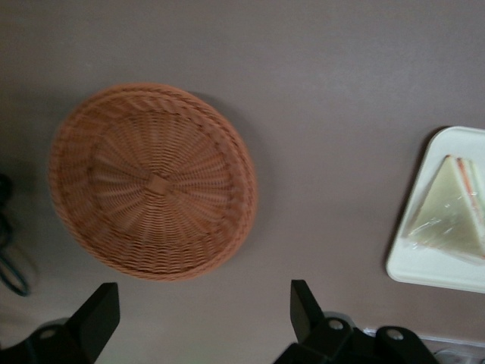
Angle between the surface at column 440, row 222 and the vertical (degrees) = 89
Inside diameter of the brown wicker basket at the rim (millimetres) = 273
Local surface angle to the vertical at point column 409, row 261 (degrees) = 88
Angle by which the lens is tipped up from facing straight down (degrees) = 18
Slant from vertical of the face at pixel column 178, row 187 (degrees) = 89
